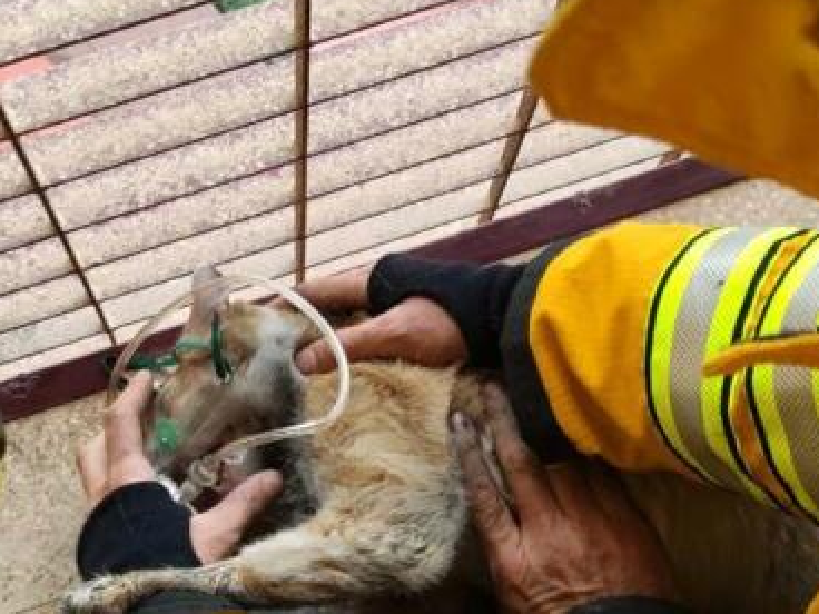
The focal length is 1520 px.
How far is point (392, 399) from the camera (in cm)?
71.7
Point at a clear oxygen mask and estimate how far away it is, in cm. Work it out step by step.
Position in the image: (223, 372)
Opposite edges: (154, 426), (326, 321)
Span in pixels = sqrt((326 - 154)^2 + (426 - 321)^2) = 202 px
True span ≈ 10.0 cm
Distance = focal length * true span / span in pixels = 1520 * 10.0 / 202 = 75.2 cm
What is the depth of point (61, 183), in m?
0.636
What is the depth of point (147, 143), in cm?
63.7
